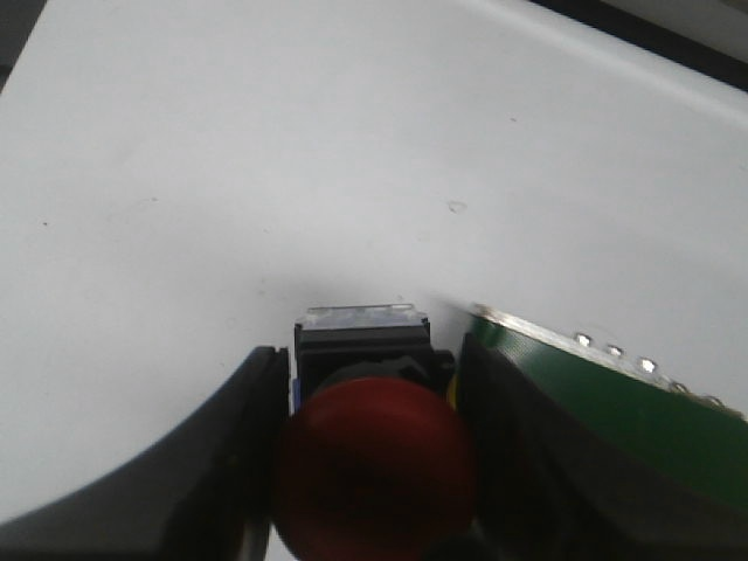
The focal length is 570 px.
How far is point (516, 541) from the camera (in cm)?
8.8
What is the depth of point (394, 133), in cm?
29.7
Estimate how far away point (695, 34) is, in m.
0.297
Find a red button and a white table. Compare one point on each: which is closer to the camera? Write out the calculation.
Red button: pixel (374, 466), depth ≈ 10.0 cm
White table: pixel (234, 174), depth ≈ 28.9 cm
Comparison: 10.0 < 28.9
Closer to the camera: red button
